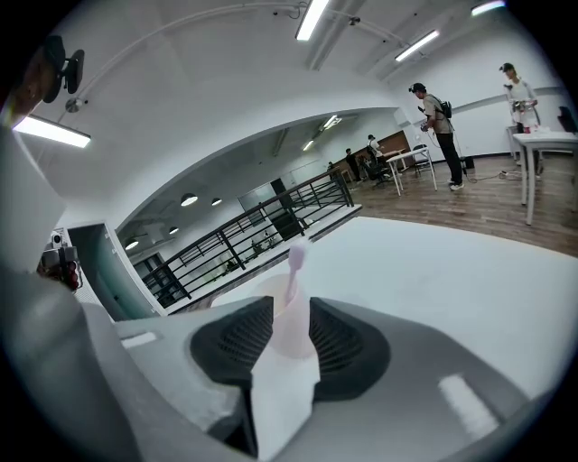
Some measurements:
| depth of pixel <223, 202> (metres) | 6.1 |
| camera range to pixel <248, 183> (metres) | 6.1 |
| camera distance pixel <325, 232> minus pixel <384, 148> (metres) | -1.8 |
